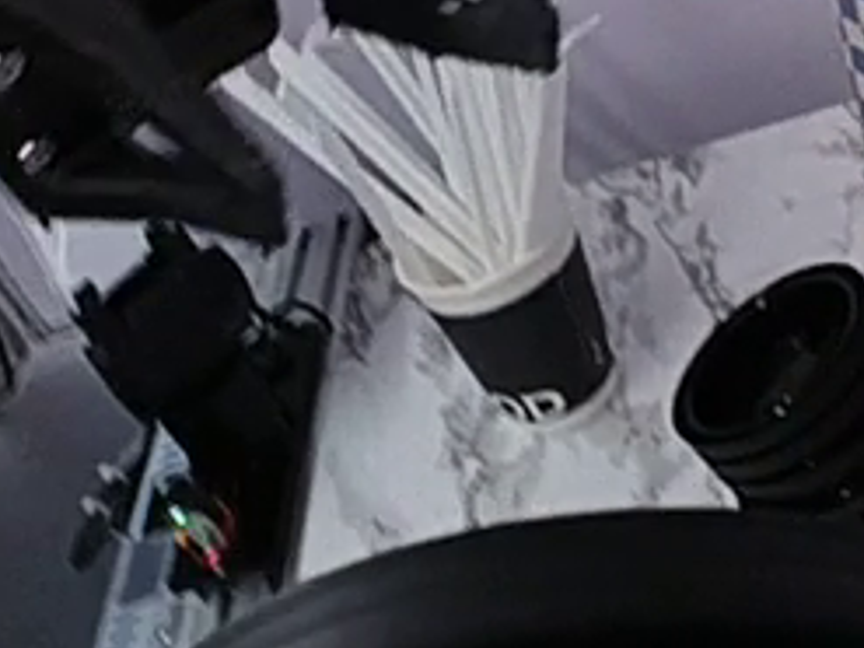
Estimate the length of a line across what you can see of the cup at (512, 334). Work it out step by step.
Real span ~ 6.9 cm
Edge pixels: (457, 348), (600, 312)
Span in the image = sqrt((600 - 457)**2 + (348 - 312)**2) = 147 px
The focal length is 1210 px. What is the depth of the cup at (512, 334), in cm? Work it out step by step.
Depth = focal length * real span / span in the image = 1210 * 6.9 / 147 = 56.8 cm
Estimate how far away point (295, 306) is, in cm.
75.7
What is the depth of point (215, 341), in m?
0.584
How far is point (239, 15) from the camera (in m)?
0.242
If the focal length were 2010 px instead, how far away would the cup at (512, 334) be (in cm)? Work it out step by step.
Depth = focal length * real span / span in the image = 2010 * 6.9 / 147 = 94.3 cm
